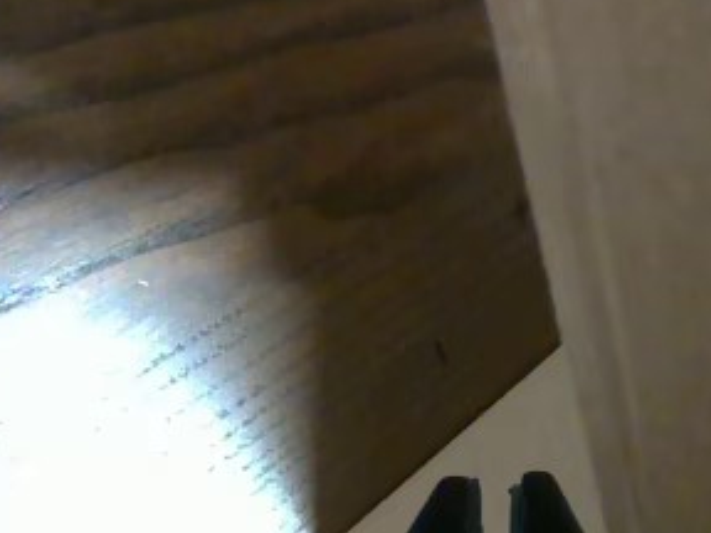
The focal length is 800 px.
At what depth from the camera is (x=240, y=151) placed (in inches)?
5.90

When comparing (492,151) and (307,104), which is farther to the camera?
(492,151)

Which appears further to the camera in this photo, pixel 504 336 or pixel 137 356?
pixel 504 336

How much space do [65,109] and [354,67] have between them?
5.3 cm

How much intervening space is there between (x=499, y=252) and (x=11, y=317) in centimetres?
10.4

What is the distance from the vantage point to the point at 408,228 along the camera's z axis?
0.17 m

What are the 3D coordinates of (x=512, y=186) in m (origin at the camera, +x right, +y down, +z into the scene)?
(0.038, -0.019, 0.188)

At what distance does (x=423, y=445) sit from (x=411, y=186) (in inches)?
2.39

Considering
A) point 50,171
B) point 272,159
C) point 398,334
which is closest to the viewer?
point 50,171

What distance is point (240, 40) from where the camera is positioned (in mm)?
146

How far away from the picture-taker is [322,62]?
0.15 m

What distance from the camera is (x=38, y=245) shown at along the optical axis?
135 millimetres

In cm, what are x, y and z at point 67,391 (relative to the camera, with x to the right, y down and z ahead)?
(-4.6, 2.0, 14.2)

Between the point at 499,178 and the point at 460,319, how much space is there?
0.03 m

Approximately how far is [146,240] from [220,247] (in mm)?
13

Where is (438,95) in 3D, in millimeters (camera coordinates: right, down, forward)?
(18, -37, 171)

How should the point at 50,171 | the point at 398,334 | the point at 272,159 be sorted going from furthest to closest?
the point at 398,334 > the point at 272,159 > the point at 50,171

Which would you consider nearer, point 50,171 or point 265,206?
point 50,171

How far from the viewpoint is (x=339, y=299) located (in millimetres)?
167

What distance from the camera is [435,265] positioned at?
7.07 inches

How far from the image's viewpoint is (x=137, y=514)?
0.502 ft

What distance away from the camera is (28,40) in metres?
0.13

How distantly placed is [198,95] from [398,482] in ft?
0.32
